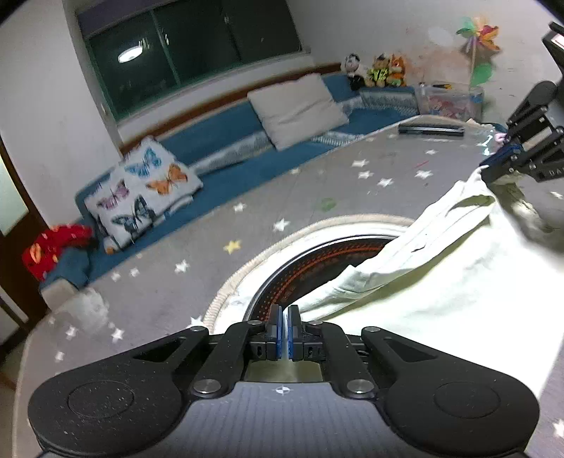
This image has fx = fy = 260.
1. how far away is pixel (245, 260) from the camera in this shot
~0.328 metres
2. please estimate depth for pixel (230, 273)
~0.317 metres
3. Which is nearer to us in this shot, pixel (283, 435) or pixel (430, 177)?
Pixel (283, 435)
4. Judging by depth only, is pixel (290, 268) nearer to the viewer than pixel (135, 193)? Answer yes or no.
Yes
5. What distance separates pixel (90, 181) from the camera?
~1.446 metres
